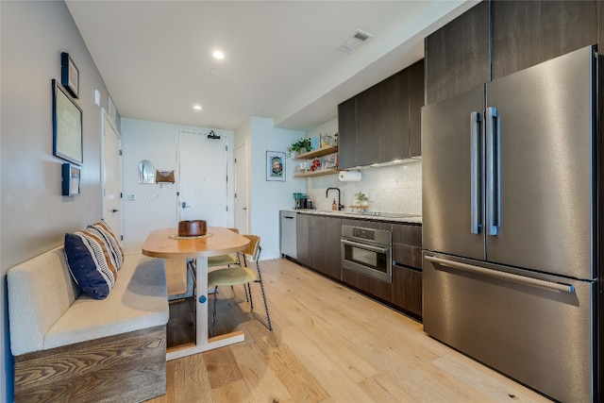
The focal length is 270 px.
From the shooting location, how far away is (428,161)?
204 cm

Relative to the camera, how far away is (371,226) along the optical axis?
2754 millimetres

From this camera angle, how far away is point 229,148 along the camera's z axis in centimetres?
564

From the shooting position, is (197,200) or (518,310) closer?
(518,310)

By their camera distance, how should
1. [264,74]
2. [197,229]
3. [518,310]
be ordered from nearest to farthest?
[518,310] → [197,229] → [264,74]

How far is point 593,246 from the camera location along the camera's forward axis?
1290mm

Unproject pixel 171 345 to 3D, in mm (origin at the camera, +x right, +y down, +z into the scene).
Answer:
(-954, 1054, 1950)

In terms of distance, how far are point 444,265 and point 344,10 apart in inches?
81.9

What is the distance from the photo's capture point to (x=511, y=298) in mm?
1577

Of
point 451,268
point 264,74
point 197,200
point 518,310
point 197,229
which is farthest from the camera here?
point 197,200

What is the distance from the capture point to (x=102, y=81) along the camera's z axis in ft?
10.6

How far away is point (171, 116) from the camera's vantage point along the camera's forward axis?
187 inches

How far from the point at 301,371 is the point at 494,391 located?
110 centimetres

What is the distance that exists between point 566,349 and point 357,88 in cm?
287

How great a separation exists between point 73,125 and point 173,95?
6.21ft

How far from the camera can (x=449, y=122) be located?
6.24 feet

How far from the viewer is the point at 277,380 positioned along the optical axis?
160 centimetres

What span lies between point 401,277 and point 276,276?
1.81 metres

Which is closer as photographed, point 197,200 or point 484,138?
point 484,138

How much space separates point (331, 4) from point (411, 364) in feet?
8.59

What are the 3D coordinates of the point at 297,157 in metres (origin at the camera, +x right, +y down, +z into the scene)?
(-0.08, -0.79, 4.74)

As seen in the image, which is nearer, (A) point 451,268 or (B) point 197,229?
(A) point 451,268

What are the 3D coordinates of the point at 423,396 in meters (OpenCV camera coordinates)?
(0.66, 1.07, 1.46)
